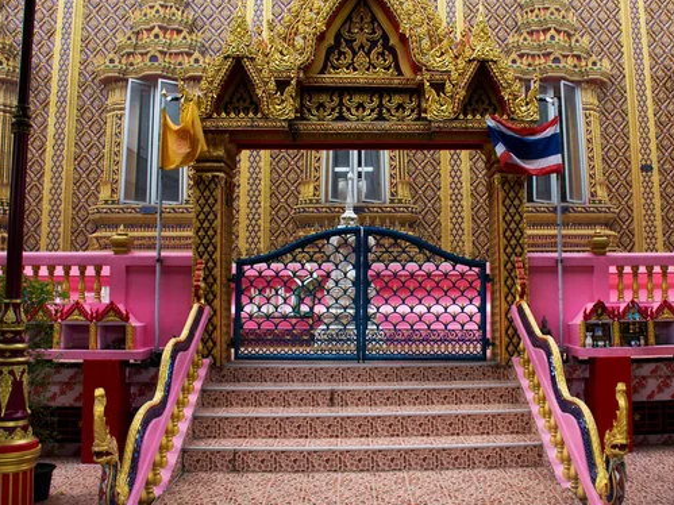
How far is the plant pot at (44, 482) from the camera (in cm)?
581.6
